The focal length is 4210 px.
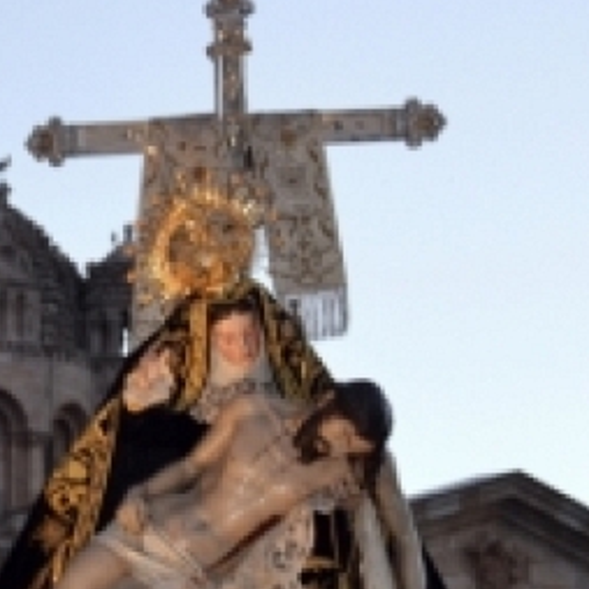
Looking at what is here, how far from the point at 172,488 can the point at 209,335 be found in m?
0.62

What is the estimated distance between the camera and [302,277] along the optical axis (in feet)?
47.6

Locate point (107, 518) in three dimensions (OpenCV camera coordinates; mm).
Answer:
(-623, 747, 14060)

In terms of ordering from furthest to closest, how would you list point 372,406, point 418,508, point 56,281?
point 56,281 → point 418,508 → point 372,406

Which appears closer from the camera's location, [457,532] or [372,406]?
[372,406]

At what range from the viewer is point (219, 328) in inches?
557

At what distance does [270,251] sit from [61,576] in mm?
1444

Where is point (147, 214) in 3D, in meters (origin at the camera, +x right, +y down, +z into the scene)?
(-0.51, -0.28, 14.64)

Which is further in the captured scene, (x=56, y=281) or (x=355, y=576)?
(x=56, y=281)

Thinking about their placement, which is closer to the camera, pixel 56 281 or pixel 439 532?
pixel 439 532

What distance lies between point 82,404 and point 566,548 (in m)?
15.9

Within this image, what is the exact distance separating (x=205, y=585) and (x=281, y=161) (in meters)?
1.88

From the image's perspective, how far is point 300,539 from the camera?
537 inches

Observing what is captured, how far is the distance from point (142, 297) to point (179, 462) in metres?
0.91

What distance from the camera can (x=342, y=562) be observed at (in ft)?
44.8

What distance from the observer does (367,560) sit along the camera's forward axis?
13.6 m

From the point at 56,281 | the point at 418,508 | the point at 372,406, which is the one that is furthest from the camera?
the point at 56,281

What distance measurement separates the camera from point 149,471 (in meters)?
14.1

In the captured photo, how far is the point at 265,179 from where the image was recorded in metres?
14.7

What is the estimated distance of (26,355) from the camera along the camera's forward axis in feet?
225

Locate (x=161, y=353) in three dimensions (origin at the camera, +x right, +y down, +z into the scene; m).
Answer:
(-0.45, 0.20, 14.17)

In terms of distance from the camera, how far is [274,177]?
1471 cm

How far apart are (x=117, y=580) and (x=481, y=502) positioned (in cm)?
4035
